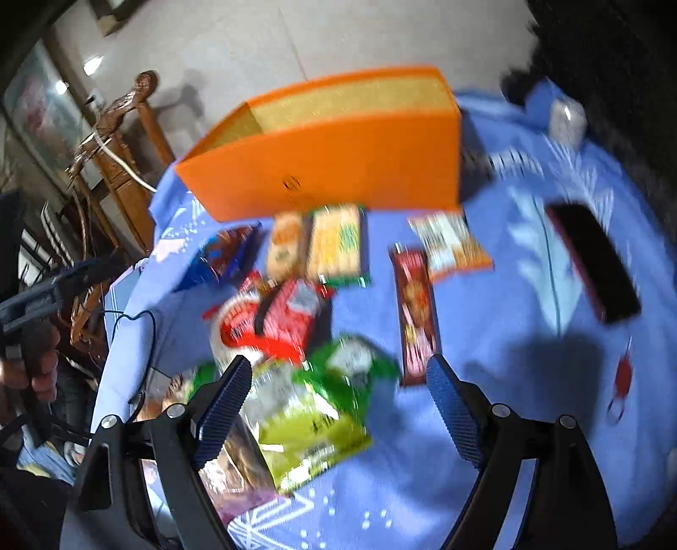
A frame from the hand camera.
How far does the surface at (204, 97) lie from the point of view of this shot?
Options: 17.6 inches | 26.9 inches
17.6 inches
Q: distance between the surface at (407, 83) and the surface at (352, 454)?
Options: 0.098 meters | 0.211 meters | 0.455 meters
0.455 meters
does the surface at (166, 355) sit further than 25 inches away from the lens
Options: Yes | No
No
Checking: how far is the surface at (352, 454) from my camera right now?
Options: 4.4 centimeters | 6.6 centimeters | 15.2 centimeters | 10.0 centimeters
15.2 centimeters
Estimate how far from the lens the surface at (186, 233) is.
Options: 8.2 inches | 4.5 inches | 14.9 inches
14.9 inches
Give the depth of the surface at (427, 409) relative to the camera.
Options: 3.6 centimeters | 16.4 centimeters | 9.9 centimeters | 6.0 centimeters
16.4 centimeters
